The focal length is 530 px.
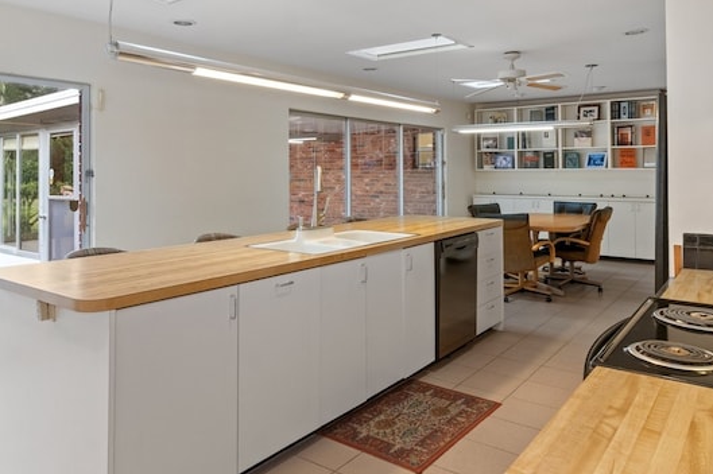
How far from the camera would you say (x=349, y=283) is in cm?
289

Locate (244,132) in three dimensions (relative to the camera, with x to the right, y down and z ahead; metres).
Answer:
(-1.11, -1.04, 5.26)

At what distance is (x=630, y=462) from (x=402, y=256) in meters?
2.48

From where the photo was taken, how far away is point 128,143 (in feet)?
14.0

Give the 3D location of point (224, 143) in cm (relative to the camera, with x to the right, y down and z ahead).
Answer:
(-126, -90, 506)

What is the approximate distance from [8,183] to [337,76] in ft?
12.1

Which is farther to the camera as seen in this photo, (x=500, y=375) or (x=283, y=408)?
(x=500, y=375)

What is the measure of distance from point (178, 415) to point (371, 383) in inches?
52.1

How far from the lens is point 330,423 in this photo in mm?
2882

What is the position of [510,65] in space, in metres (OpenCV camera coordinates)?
(1.61, -1.81, 5.60)

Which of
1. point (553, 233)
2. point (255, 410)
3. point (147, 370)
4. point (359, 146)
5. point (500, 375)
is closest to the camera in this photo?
point (147, 370)

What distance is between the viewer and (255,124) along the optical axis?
17.6 feet

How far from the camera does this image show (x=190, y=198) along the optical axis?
15.6 feet

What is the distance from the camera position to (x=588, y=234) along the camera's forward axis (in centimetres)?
602

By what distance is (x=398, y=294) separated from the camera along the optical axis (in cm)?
330

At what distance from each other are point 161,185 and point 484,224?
274 centimetres

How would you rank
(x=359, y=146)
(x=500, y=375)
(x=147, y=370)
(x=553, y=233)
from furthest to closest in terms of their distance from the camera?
(x=359, y=146) → (x=553, y=233) → (x=500, y=375) → (x=147, y=370)

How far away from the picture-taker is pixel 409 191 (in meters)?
8.12

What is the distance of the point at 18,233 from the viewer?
4.32 metres

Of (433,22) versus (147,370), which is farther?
(433,22)

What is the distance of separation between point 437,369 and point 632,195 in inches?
232

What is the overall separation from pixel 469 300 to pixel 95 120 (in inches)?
126

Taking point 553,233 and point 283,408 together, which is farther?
point 553,233
